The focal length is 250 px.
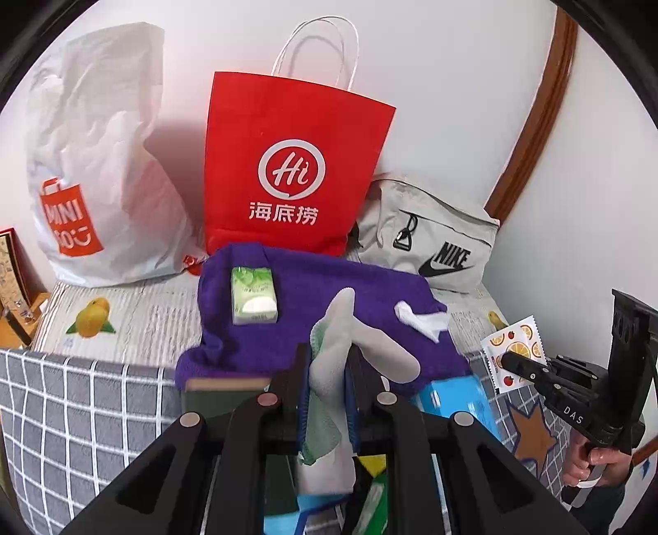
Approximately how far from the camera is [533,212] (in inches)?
19.65

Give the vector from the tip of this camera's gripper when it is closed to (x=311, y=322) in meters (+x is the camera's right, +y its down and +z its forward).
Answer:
(-0.017, 0.013, 0.201)

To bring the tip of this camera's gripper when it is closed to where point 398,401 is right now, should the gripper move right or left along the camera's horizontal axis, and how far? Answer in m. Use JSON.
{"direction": "right", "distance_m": 0.024}

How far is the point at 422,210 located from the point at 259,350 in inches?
13.23

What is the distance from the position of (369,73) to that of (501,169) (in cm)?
47.9

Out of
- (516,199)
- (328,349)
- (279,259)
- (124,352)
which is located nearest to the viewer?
(328,349)

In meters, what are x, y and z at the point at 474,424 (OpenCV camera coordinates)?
(0.045, 0.041, 0.057)

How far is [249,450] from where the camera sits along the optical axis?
5.2 centimetres

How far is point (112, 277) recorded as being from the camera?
0.798 feet

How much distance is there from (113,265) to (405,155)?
21.12 inches

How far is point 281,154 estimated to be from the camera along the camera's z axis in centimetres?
27.6

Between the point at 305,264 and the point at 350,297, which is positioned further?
the point at 305,264

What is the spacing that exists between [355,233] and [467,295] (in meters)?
0.30

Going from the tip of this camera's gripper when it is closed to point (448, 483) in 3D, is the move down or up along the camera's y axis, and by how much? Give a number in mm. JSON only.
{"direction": "down", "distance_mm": 21}

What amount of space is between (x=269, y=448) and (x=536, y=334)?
0.784 feet

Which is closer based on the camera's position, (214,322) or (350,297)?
(350,297)

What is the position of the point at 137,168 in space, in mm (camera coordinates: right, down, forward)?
(-192, -121, 184)

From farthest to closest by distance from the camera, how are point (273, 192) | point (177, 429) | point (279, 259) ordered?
1. point (279, 259)
2. point (273, 192)
3. point (177, 429)

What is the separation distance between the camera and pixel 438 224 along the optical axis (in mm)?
404

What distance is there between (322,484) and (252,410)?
6.85 inches

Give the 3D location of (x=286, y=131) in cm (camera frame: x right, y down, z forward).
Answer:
(-4.5, -18.2, 25.6)

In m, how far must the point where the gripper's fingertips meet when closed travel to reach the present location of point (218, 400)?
0.11

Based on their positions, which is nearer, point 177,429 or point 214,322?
point 177,429

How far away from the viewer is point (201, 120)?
0.978ft

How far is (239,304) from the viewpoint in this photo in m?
0.28

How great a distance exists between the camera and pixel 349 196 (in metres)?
0.34

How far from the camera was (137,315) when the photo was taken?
0.851ft
